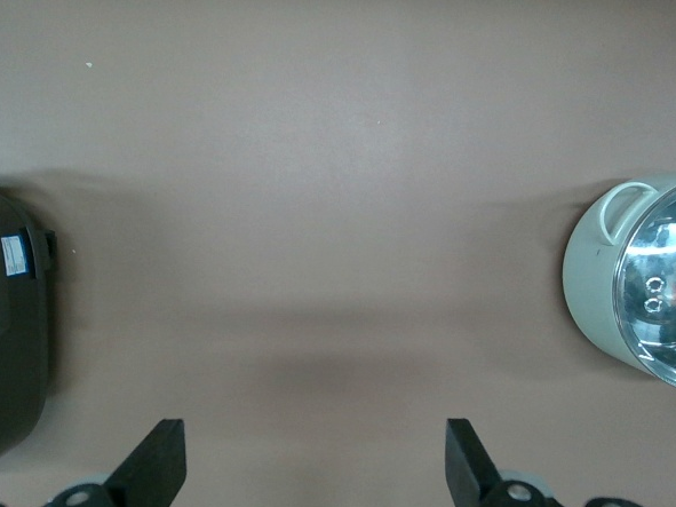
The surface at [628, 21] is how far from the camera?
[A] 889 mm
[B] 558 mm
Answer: B
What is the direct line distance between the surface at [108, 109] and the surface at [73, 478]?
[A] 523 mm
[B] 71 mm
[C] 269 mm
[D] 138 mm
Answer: A
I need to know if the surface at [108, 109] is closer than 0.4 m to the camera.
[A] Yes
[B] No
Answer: B
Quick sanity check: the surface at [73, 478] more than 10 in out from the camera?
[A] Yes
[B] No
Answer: A
